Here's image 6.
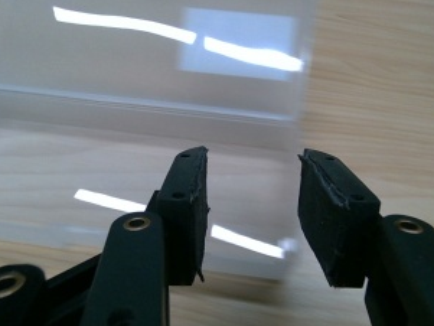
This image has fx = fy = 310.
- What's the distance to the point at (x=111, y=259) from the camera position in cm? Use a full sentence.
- From where the picture was taken, the point at (x=111, y=259) is about 6.1 centimeters away.
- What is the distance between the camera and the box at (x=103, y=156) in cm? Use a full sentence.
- In camera coordinates, the box at (x=103, y=156) has a depth of 16.4 centimeters.
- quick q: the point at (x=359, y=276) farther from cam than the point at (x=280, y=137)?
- No.
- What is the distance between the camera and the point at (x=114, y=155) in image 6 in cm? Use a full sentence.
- The camera sees the point at (x=114, y=155) in image 6 at a depth of 16.4 centimeters.
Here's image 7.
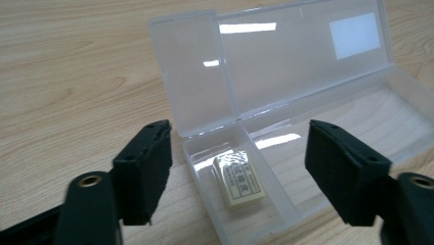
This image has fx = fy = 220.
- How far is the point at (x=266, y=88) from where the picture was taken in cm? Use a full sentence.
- In camera coordinates, the point at (x=266, y=88) has a depth of 16.2 centimeters.
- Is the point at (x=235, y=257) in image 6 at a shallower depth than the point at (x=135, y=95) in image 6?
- Yes.
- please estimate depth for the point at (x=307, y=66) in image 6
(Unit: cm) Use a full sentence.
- The point at (x=307, y=66) in image 6 is at a depth of 20.4 centimeters.
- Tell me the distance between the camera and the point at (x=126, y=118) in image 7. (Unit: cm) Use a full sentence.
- From the look of it, the point at (x=126, y=118) in image 7 is 16.9 centimeters from the camera.
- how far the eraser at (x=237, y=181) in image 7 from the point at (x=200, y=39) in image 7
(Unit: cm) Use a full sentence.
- The segment joining the eraser at (x=237, y=181) in image 7 and the point at (x=200, y=39) in image 7 has a length of 9.2 centimeters.
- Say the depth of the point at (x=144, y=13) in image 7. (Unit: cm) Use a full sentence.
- In camera coordinates, the point at (x=144, y=13) in image 7 has a depth of 25.3 centimeters.
